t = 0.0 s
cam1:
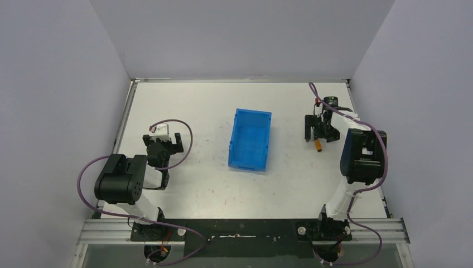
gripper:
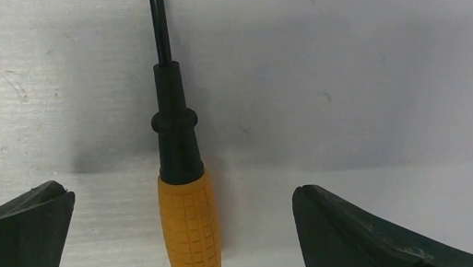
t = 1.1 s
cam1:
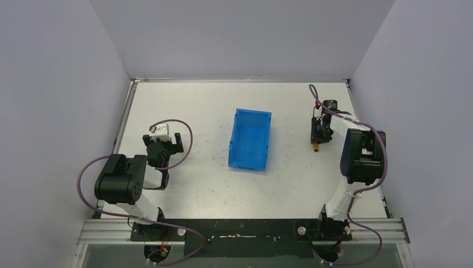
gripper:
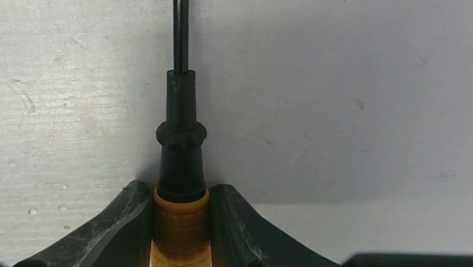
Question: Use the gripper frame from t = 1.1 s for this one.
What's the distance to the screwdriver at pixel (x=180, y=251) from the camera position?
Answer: about 0.133 m

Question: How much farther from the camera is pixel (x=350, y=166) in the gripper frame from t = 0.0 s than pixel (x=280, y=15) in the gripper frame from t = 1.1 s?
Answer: 0.046 m

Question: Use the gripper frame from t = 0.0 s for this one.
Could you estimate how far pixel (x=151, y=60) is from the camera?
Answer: about 0.135 m

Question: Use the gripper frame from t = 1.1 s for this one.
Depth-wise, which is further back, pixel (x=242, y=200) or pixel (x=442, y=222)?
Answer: pixel (x=442, y=222)

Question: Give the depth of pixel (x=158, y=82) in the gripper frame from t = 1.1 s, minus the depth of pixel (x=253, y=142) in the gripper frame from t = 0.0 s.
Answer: -0.029 m

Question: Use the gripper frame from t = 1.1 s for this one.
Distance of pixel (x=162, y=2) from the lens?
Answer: about 0.117 m

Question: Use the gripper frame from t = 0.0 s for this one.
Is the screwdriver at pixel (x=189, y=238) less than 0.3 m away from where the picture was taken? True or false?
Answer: true

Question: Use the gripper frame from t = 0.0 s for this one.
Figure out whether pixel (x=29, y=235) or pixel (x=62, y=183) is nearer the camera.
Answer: pixel (x=29, y=235)

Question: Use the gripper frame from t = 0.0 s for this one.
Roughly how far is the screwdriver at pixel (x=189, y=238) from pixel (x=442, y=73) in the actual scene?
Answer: about 0.110 m

